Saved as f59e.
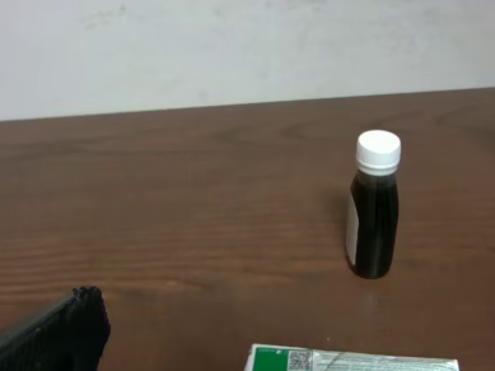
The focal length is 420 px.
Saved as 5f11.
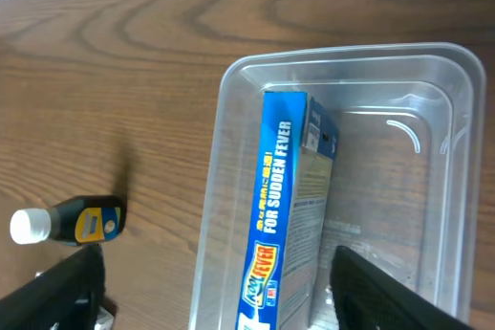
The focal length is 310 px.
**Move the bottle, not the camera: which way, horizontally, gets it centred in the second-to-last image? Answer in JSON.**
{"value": "left"}

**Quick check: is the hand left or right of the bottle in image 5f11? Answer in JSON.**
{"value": "right"}

